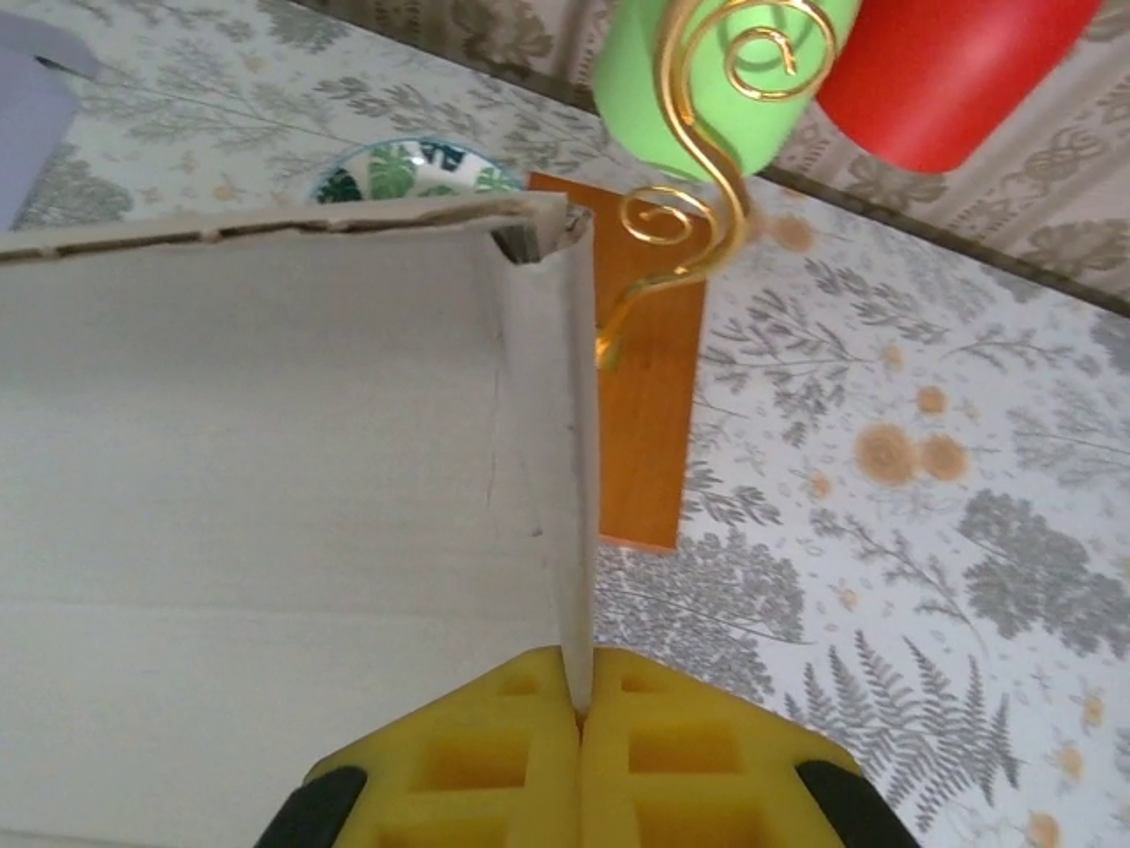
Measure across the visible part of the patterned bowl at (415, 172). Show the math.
Real span ≈ 8.9 cm
Edge pixels: (326, 173), (497, 163)
Span in pixels = √((497 - 326)² + (173 - 163)²) = 171 px
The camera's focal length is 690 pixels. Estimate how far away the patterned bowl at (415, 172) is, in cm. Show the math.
Distance from the camera = focal length · real span / span in pixels = 690 · 8.9 / 171 = 35.9 cm
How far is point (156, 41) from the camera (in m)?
0.42
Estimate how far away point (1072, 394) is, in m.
0.47
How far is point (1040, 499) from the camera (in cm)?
44.1
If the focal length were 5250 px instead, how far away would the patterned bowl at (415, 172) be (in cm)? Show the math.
Distance from the camera = focal length · real span / span in pixels = 5250 · 8.9 / 171 = 273.2 cm
